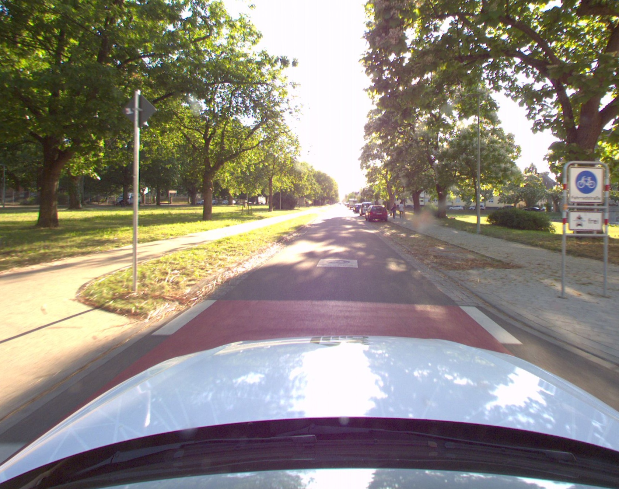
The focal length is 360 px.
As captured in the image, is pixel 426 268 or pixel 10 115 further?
pixel 10 115

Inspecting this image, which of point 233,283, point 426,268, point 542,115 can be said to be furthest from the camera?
point 542,115

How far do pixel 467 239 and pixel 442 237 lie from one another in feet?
4.74

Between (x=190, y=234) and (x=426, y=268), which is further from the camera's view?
(x=190, y=234)

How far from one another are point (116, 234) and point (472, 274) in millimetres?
11657

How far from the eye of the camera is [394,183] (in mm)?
40680

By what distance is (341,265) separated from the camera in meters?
8.76

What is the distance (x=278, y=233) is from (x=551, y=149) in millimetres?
11715

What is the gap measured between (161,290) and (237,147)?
1675cm

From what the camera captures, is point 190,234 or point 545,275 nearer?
point 545,275

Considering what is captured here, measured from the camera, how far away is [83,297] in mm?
5618

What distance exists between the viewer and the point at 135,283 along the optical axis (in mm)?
6459

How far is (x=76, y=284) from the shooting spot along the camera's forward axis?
621cm

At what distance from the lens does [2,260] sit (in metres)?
7.82

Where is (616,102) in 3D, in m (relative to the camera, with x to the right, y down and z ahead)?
(8.24, -3.72, 8.63)

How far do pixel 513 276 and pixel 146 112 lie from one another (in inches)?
299

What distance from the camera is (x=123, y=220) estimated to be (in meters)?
21.7

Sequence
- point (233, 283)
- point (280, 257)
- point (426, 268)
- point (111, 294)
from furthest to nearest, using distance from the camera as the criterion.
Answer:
point (280, 257), point (426, 268), point (233, 283), point (111, 294)

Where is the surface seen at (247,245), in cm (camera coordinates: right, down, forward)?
(-195, 1, 1173)

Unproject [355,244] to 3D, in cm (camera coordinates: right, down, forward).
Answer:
(175, -2, 1332)

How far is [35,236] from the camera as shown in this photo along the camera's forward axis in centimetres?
1122

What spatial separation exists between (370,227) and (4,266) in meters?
20.1

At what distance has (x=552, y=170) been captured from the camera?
42.1 ft
